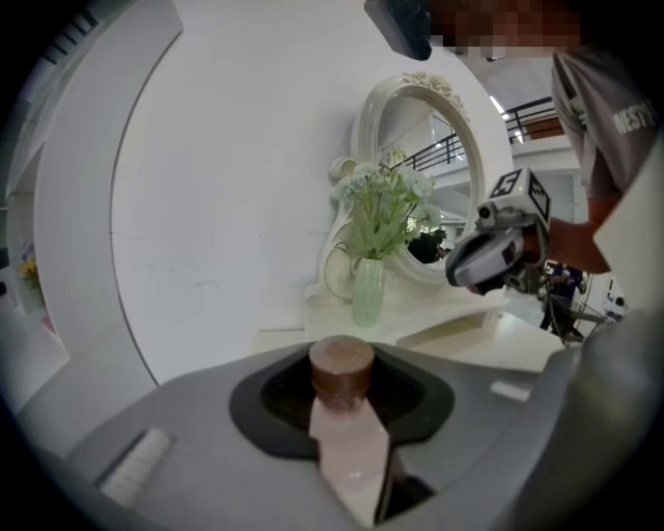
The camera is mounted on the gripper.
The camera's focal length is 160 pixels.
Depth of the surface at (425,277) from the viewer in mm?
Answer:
403 mm
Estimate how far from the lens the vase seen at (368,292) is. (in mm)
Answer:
266 mm
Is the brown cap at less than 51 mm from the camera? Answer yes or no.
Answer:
No
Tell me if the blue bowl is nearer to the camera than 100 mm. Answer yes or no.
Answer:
I can't see the blue bowl here.
